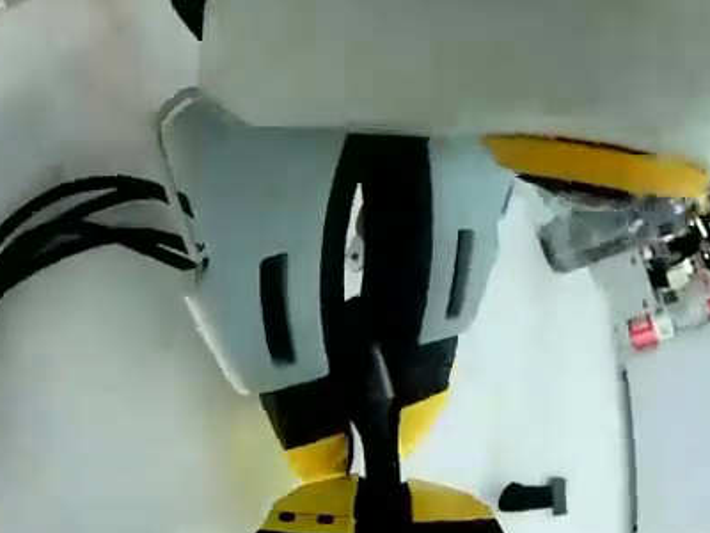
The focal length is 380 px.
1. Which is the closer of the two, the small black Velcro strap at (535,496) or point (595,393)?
the small black Velcro strap at (535,496)
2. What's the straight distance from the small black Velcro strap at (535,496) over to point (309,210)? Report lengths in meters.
0.268 meters
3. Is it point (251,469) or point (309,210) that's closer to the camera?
point (309,210)
